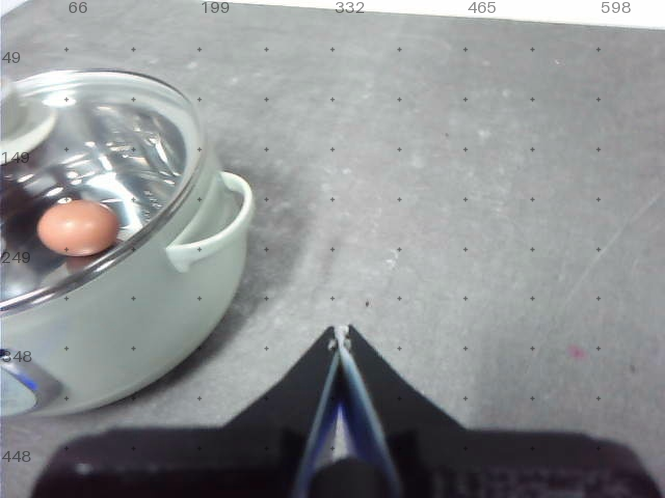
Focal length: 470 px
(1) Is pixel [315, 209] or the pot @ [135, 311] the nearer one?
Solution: the pot @ [135, 311]
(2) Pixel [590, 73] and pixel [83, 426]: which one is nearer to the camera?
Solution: pixel [83, 426]
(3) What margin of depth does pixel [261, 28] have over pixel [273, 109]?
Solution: 13.9 centimetres
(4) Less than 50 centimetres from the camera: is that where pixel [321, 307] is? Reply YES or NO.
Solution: YES
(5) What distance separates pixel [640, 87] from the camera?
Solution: 54.3 centimetres
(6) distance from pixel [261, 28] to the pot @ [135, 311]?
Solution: 56.7 centimetres
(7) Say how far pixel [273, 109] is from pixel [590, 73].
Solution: 38.5 centimetres
